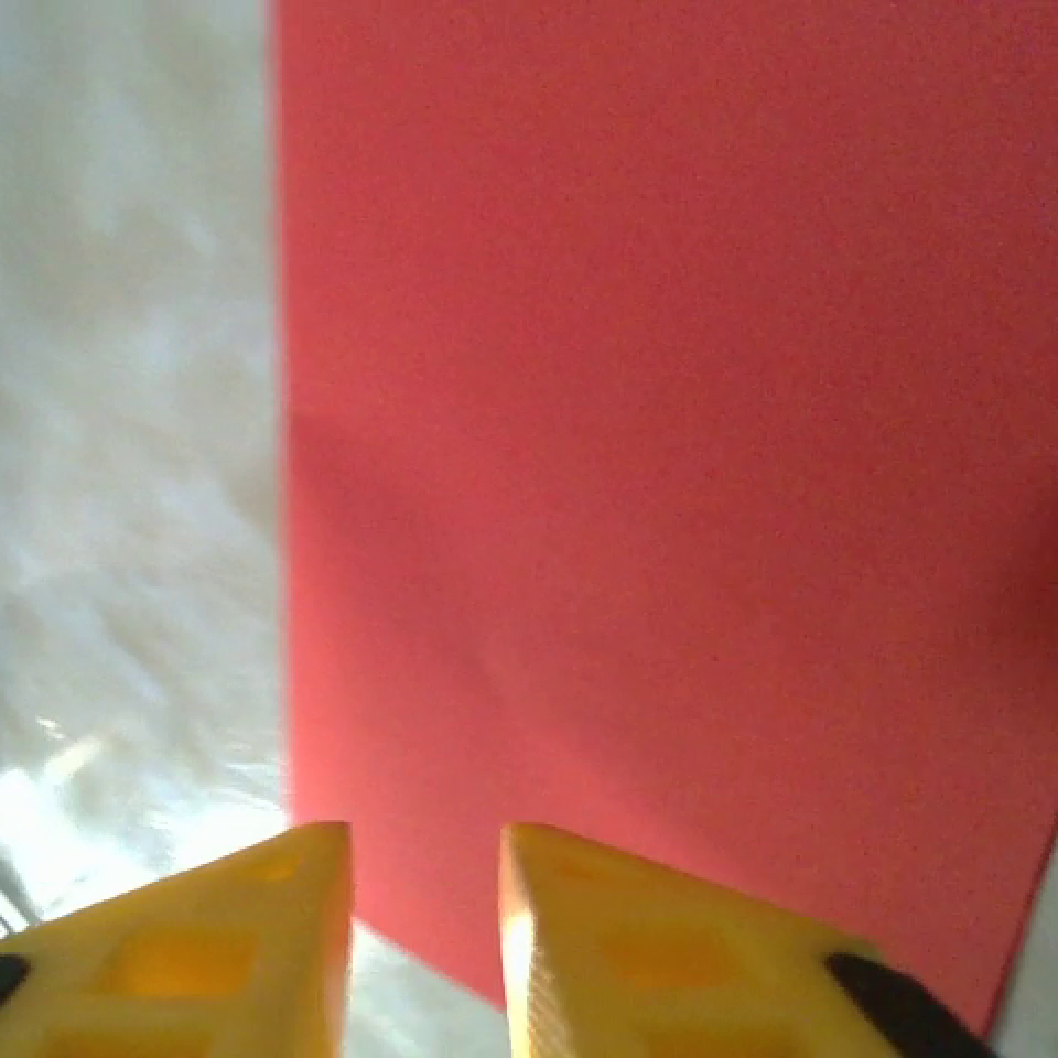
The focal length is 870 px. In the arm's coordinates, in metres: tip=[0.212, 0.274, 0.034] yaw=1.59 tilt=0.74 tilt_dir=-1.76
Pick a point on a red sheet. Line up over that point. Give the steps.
Red sheet: at (710, 318)
Where the gripper would land: (552, 773)
Gap right in the picture ≈ 0.015 m
Gap up in the picture ≈ 0.057 m
Picture right, in the arm's axes = (cos(yaw), sin(yaw)) = (cos(1.59), sin(1.59)) = (-0.019, 1.000)
Picture up, in the arm's axes = (-sin(yaw), cos(yaw)) = (-1.000, -0.019)
Move = gap right · picture right + gap up · picture up = 0.015 · (-0.019, 1.000) + 0.057 · (-1.000, -0.019) = (-0.057, 0.014) m
New position = tip + move = (0.212, 0.274) + (-0.057, 0.014) = (0.155, 0.288) m
Length of the move = √((-0.057)² + 0.014²) = 0.059 m
Lined up to begin with (within 0.02 m)? 0.059 ≥ 0.02, so no
